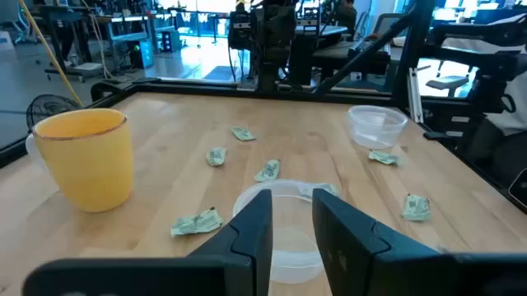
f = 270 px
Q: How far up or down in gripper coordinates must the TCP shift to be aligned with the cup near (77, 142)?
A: down: 0.9 inches
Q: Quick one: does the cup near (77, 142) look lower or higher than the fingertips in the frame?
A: higher
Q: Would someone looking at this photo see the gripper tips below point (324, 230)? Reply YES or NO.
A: NO
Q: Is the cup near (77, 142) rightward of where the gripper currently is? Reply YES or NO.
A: NO
